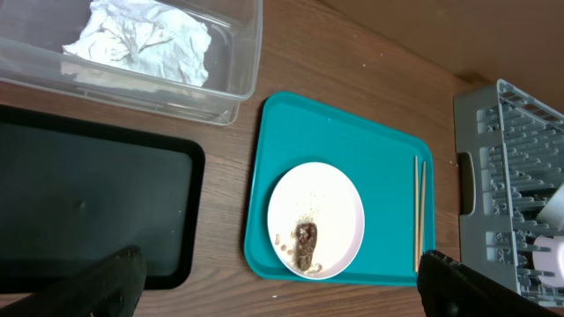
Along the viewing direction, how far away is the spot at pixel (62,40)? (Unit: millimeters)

Roughly 365 mm.

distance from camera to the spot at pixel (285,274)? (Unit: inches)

Roughly 17.1 in.

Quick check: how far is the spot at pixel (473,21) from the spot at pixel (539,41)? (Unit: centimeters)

Roughly 17.1 cm.

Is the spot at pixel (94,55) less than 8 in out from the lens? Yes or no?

No.

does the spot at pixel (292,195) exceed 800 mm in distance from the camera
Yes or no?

No.

